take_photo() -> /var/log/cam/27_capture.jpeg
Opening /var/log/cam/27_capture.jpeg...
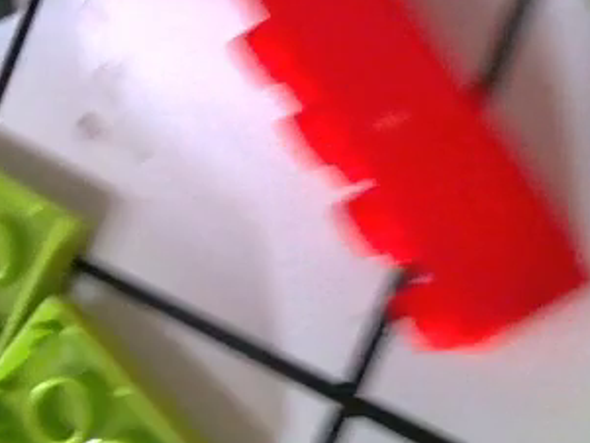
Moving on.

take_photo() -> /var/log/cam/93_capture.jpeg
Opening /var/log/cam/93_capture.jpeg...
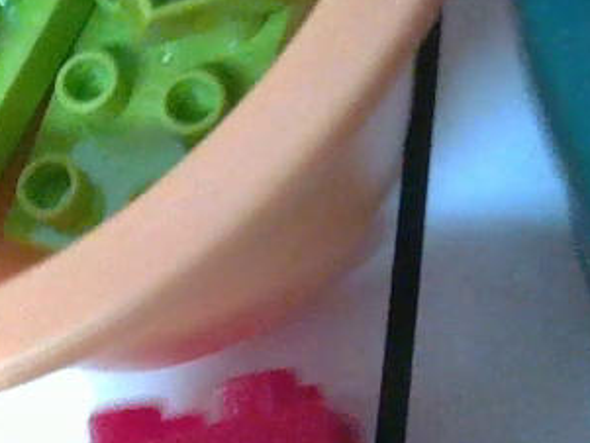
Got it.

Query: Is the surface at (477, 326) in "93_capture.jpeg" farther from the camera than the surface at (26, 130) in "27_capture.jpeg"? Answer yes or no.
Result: no
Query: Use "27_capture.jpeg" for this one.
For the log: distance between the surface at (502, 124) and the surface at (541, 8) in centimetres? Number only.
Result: 2.0
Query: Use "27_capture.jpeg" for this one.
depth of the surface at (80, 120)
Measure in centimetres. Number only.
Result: 16.2
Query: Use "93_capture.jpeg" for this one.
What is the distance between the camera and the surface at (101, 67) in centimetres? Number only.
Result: 11.2
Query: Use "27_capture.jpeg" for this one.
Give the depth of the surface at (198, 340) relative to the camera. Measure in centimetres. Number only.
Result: 14.6
